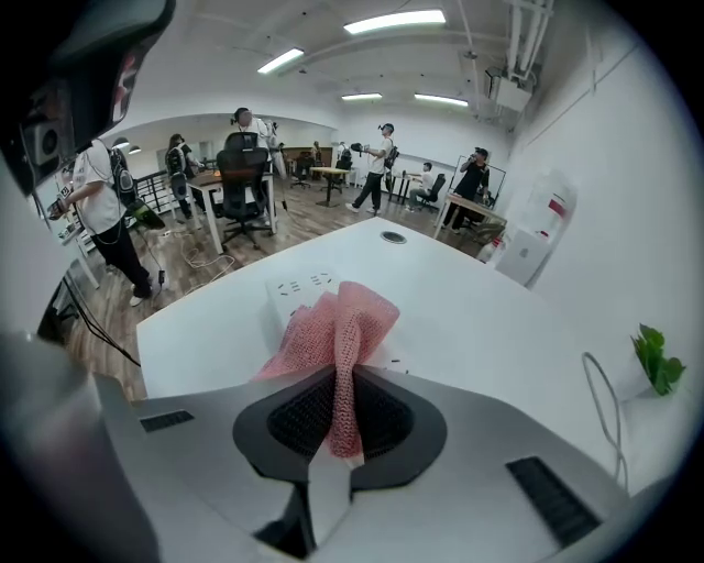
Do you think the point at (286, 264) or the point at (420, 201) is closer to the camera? the point at (286, 264)
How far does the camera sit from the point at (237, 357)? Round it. about 6 inches
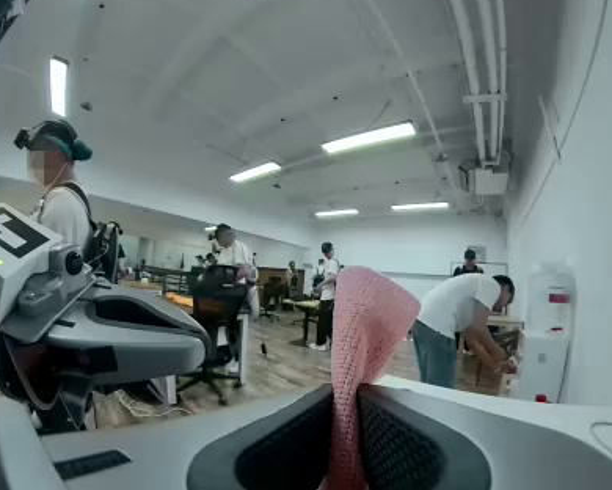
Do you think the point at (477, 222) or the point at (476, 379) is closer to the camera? the point at (476, 379)
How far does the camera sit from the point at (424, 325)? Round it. about 53 inches
